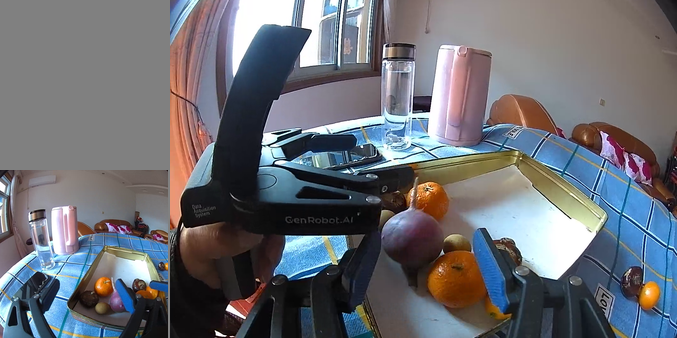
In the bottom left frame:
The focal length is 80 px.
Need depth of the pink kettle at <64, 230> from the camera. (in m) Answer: 0.31 metres
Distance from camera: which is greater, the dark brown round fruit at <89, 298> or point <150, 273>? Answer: Point <150, 273>
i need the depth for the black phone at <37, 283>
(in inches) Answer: 8 inches
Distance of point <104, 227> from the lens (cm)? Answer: 242 centimetres
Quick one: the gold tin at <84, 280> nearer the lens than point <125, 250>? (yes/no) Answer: Yes
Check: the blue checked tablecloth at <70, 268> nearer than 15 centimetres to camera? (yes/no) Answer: No
